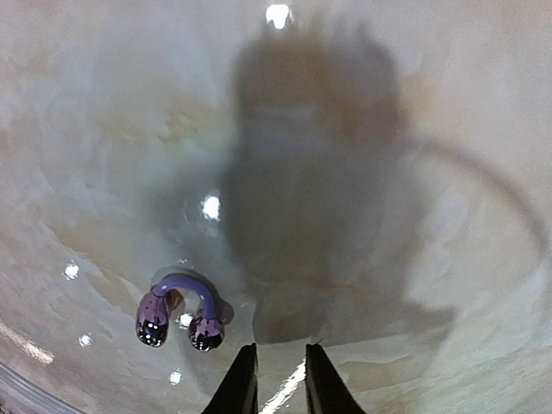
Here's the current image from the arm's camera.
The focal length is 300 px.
> left or right for the seated purple earbud @ (205, 329)
1) left
2) right
1)
> Up or down relative to the camera picture to get the arm pointing at the seated purple earbud @ (205, 329)?
1) up
2) down
1)
